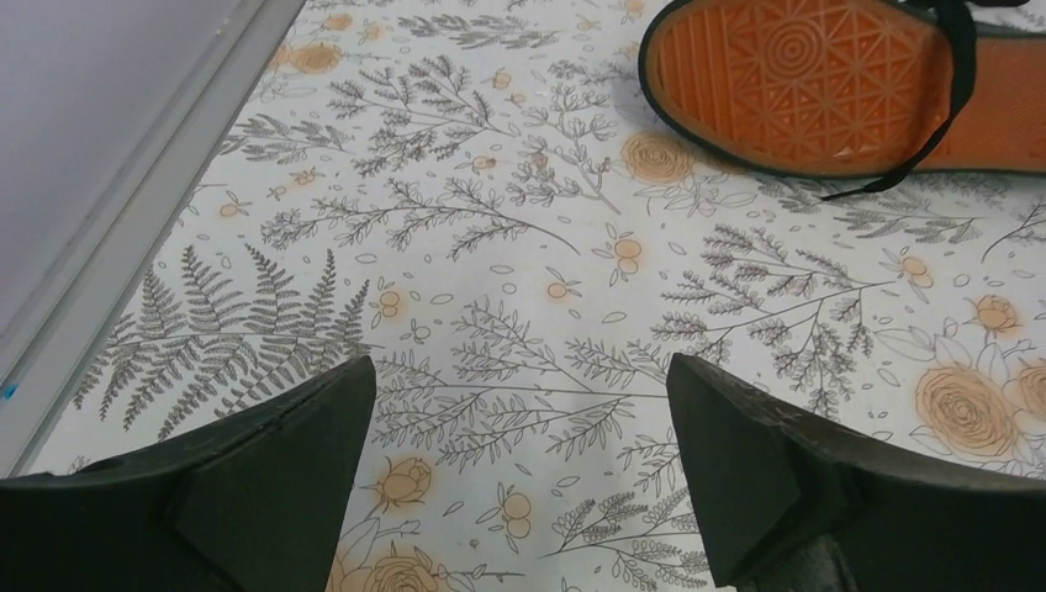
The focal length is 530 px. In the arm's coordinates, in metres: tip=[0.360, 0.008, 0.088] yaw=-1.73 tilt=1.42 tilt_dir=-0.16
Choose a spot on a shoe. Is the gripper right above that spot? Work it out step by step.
Shoe: pixel (818, 89)
Where the gripper would land: (520, 447)
Gap right in the picture: about 0.141 m
Gap up in the picture: about 0.155 m
Picture right, in the arm's axes = (cos(yaw), sin(yaw)) = (cos(-1.73), sin(-1.73)) = (-0.159, -0.987)
Picture up, in the arm's axes = (-sin(yaw), cos(yaw)) = (0.987, -0.159)
Move = gap right * picture right + gap up * picture up = 0.141 * (-0.159, -0.987) + 0.155 * (0.987, -0.159) = (0.131, -0.164) m
Goal = tip + move = (0.360, 0.008) + (0.131, -0.164) = (0.491, -0.156) m
Distance to move = sqrt(0.131^2 + (-0.164)^2) = 0.210 m
Lined up (within 0.02 m)? 0.210 >= 0.02, so no
